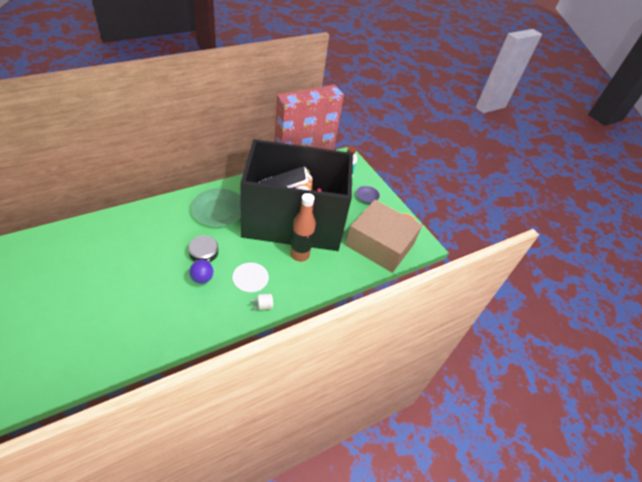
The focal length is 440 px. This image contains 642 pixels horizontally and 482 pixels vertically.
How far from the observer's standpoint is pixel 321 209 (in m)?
1.219

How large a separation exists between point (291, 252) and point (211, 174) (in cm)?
71.7

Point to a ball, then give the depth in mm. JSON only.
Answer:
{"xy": [201, 271], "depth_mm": 1158}

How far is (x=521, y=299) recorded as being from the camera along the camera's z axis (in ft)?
7.732

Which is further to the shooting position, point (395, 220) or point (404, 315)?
point (395, 220)

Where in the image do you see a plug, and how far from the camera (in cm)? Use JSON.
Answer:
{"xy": [264, 302], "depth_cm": 115.0}

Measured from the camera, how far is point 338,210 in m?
1.217

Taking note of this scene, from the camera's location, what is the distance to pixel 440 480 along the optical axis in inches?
67.77

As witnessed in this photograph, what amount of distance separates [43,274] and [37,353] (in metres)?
0.241

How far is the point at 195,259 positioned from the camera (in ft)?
4.051

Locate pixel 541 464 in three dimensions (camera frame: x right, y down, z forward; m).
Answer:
(0.870, 0.885, 1.816)

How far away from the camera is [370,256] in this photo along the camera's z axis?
132.7 cm

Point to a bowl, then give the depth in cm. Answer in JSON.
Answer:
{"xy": [367, 194], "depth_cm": 152.7}

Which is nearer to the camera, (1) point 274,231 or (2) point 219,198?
(1) point 274,231

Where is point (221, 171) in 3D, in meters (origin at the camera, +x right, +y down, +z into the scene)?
(-0.422, -0.295, 1.838)

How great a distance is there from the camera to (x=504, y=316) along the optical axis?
89.38 inches

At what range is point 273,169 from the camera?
53.81 inches

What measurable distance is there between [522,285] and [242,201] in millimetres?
1793

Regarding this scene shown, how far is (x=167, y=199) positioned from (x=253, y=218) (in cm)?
33.7

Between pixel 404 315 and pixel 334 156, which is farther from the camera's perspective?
pixel 334 156
